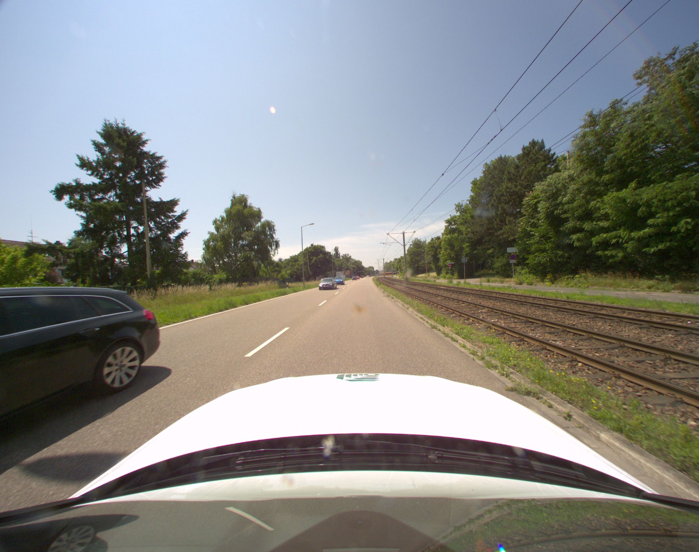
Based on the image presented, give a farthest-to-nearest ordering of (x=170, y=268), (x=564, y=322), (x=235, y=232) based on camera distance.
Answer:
(x=235, y=232), (x=170, y=268), (x=564, y=322)

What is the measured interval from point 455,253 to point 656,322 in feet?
142

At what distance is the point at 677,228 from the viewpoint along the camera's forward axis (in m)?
13.5

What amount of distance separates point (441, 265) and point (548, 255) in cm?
3736

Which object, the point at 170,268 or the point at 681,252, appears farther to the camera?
the point at 170,268

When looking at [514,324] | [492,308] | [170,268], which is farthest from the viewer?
[170,268]

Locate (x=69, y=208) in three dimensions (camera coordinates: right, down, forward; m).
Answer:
(-22.71, -5.20, 20.87)

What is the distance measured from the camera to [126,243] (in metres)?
25.2

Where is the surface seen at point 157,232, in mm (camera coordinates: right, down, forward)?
(-20538, -4362, 27301)

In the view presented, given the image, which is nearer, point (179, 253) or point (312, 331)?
point (312, 331)

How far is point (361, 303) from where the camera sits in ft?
48.1

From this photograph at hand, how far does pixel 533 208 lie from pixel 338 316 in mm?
23339

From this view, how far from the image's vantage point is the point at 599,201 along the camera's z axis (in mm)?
16543

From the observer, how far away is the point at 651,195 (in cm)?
1339

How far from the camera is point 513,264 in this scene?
101 ft

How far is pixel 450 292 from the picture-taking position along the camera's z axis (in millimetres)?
18188

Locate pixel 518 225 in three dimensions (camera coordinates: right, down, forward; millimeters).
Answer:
(16058, -4738, 25522)

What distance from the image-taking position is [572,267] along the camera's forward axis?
21545mm

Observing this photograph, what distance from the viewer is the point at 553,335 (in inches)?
236

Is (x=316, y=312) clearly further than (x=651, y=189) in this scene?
No

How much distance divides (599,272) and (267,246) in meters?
35.5

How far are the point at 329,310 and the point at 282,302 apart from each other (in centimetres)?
558

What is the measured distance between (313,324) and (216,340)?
279 centimetres
